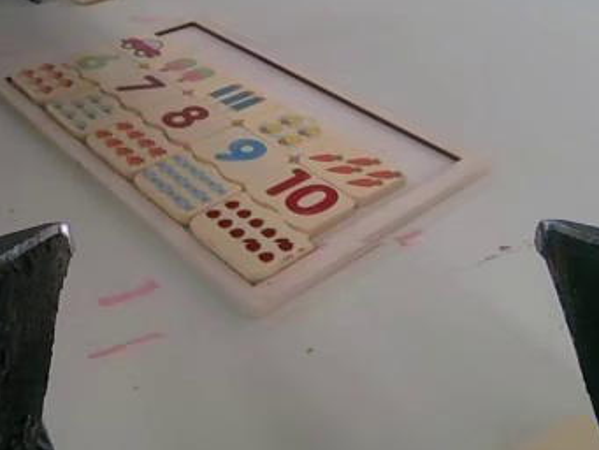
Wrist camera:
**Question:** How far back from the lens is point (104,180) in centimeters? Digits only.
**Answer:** 26.1

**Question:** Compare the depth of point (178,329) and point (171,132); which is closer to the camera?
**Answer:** point (178,329)

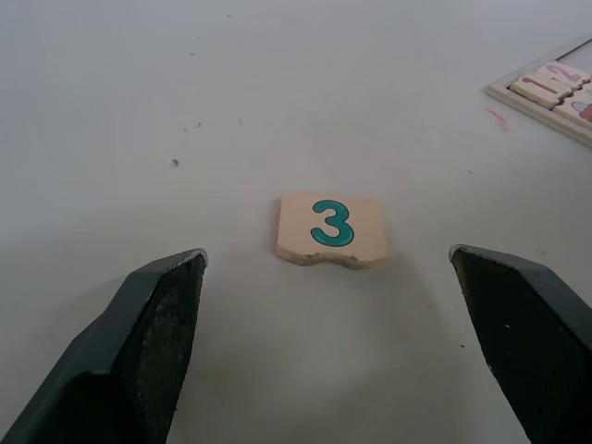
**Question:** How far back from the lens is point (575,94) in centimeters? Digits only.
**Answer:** 22.1

